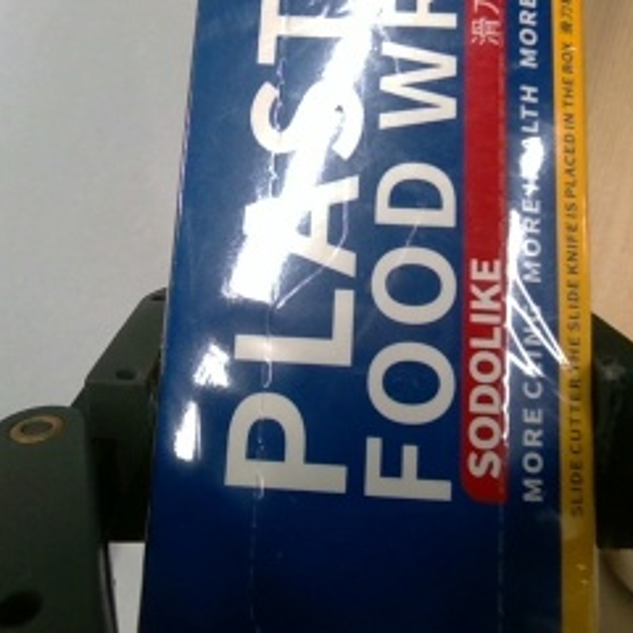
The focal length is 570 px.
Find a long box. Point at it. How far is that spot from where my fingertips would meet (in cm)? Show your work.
Where the fingertips would meet: pixel (346, 327), depth ≈ 11.2 cm
Long box: pixel (370, 328), depth ≈ 7.1 cm
Ahead = object depth − fingertip depth = 7.1 − 11.2 = -4.1 cm
Right of the fingertips ≈ -0.1 cm
Down from the fingertips ≈ -0.1 cm
Distance = √(ahead² + right² + down²) = √((-4.1)² + (-0.1)² + (-0.1)²) = 4.1 cm
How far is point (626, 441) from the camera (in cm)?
6.9
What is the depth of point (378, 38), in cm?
7.8
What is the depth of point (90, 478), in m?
0.062
